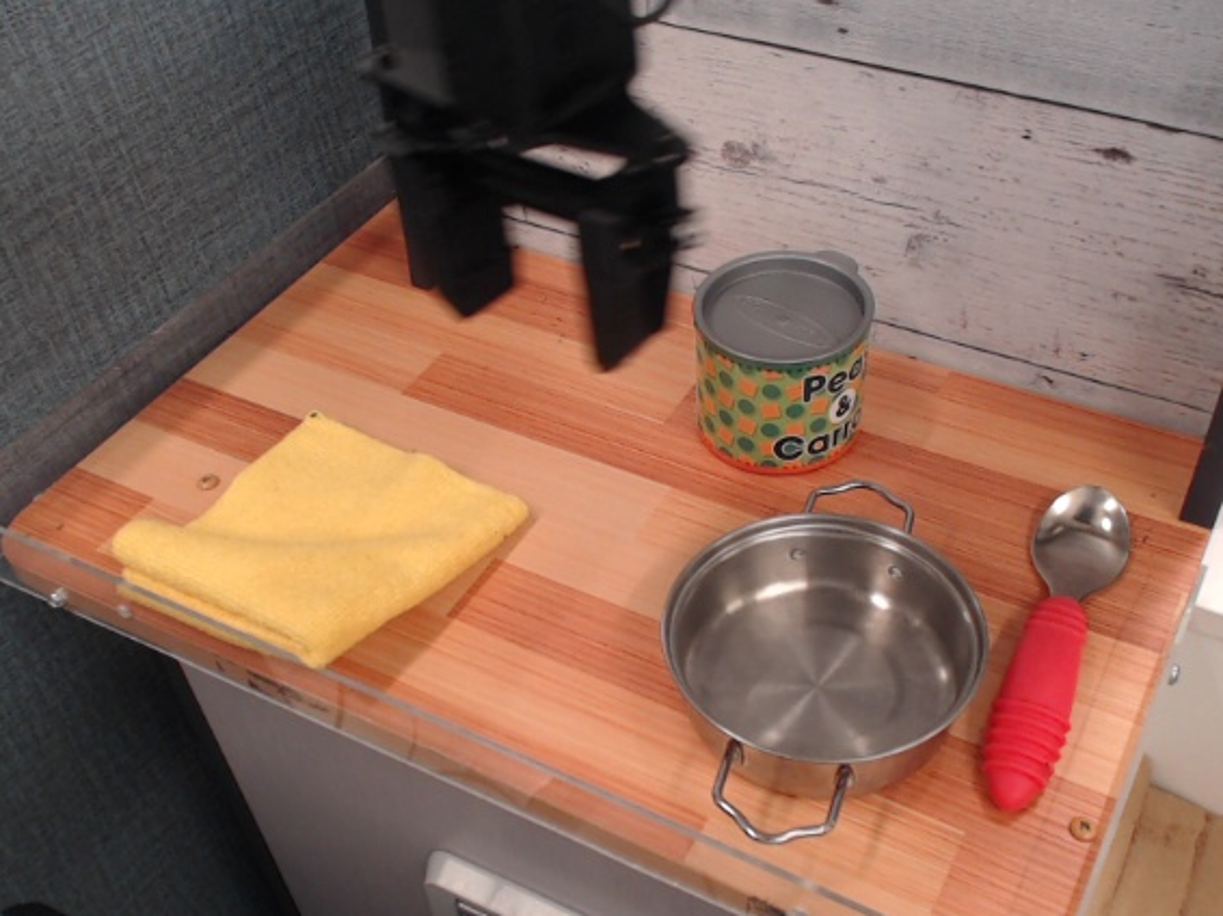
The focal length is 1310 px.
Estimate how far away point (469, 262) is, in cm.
38.4
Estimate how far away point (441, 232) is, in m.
0.369
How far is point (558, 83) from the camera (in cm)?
32.2
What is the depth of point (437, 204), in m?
0.363
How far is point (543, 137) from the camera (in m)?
0.320
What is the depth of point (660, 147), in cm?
31.3
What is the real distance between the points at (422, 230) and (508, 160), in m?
0.035
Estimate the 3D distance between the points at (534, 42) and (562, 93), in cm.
1.8
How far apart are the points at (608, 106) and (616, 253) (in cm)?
3.8
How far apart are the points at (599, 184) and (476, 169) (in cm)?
3.7
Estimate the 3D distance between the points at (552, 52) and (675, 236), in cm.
5.2
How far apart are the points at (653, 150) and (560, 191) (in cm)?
3.5
